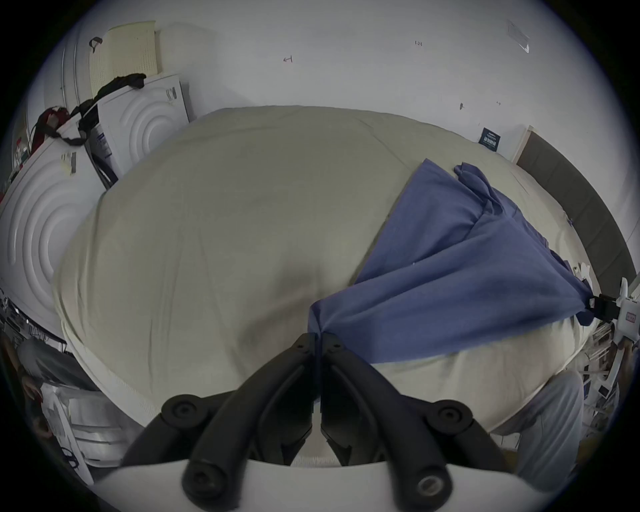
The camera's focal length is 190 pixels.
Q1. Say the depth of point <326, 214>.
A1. 9.7 in.

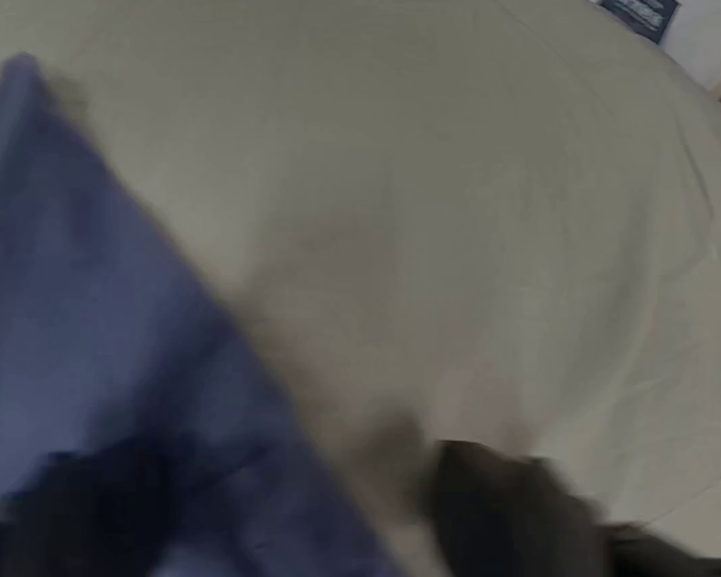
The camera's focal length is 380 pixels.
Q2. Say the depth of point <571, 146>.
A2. 7.9 in.

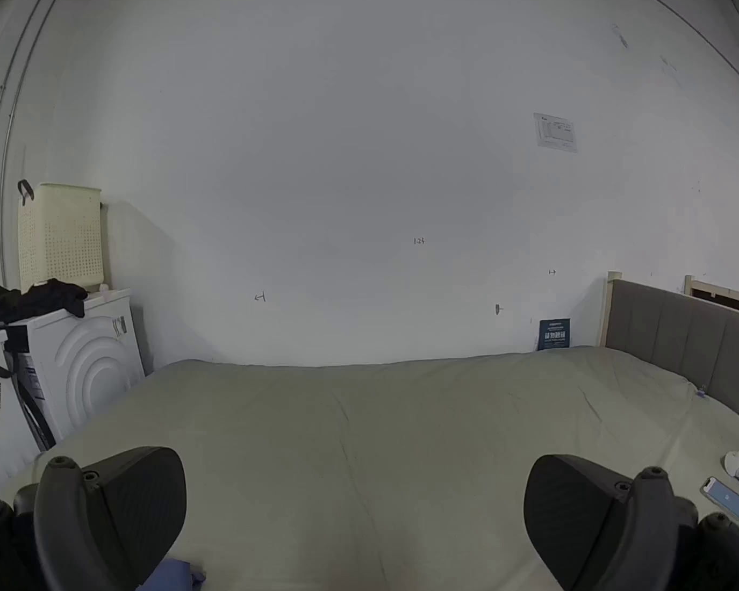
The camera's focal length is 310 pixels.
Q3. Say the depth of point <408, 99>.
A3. 41.6 in.

